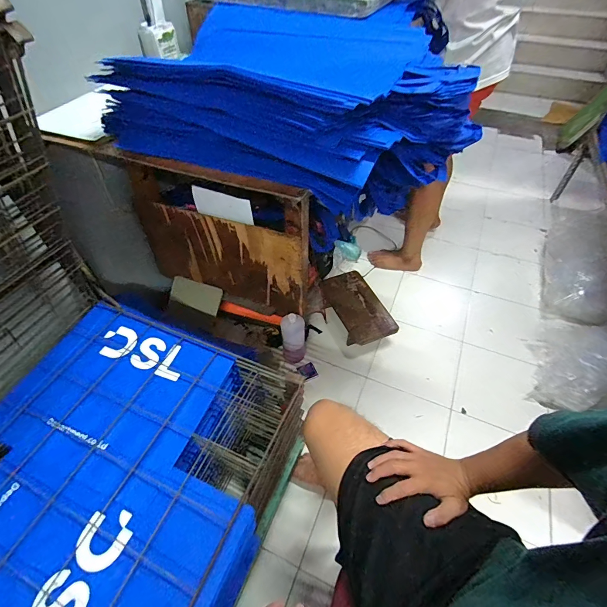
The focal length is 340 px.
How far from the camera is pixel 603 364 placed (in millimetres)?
1100

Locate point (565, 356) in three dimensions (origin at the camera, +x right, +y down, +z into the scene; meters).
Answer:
(0.936, 0.191, 1.218)

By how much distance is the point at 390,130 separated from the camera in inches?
23.38

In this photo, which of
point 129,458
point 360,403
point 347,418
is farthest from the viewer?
point 360,403

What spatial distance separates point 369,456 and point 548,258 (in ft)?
4.808

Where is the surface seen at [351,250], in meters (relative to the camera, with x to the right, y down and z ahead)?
(0.226, -0.250, 1.595)

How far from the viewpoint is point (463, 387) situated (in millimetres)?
1225

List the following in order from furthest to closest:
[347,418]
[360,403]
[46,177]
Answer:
[360,403] > [46,177] > [347,418]

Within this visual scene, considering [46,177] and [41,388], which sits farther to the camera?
[46,177]

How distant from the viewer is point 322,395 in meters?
1.212

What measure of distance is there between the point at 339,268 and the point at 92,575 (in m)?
1.283

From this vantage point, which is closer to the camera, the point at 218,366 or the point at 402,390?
the point at 218,366

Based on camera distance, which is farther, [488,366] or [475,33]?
[488,366]

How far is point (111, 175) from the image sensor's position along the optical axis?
104.9 centimetres

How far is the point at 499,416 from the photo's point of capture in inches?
45.38

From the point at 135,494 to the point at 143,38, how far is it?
4.043 feet

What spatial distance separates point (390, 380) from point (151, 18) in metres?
1.395

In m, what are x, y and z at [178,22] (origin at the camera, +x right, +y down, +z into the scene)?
(-0.426, -0.958, 1.162)

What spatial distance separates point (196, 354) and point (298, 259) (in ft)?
1.280

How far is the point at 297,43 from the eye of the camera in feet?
2.499

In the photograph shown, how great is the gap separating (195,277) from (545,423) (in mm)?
1143

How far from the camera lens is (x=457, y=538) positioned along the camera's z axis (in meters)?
0.448

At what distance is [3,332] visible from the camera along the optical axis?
30.12 inches
